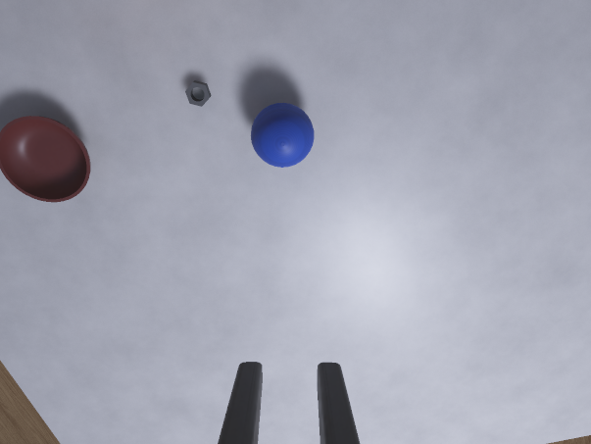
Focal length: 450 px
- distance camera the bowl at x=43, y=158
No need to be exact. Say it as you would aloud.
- Forty-two centimetres
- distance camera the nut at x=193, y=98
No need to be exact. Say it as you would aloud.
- Forty centimetres
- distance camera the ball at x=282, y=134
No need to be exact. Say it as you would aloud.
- Thirty-seven centimetres
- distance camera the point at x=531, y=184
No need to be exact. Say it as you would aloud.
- Forty-six centimetres
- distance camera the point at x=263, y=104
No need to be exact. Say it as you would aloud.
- Forty-one centimetres
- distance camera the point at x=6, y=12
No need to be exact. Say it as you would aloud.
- Thirty-seven centimetres
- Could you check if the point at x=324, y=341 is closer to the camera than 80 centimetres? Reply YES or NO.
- YES
